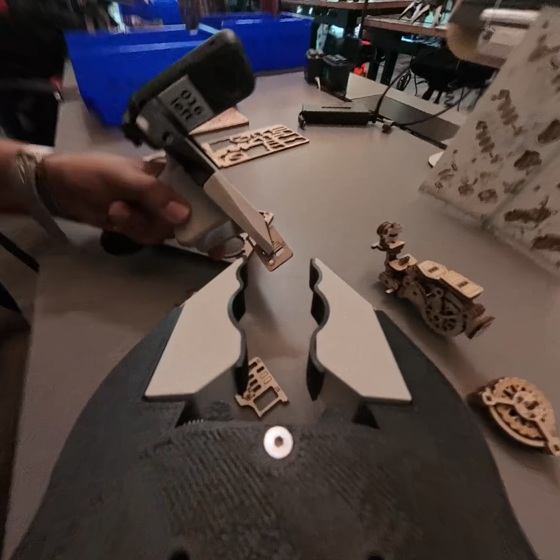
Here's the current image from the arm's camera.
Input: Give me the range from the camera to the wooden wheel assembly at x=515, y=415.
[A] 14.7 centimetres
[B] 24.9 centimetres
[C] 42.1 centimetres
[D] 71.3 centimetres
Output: [A]
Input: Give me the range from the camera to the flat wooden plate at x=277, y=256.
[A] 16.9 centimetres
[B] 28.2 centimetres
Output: [A]
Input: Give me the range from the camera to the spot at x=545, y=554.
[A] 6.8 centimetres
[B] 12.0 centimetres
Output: [B]
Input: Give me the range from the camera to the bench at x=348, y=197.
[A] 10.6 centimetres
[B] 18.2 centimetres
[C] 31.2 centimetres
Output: [C]
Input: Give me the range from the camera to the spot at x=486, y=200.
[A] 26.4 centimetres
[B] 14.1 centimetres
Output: [A]
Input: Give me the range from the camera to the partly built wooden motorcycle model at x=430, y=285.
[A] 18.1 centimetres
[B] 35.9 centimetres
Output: [A]
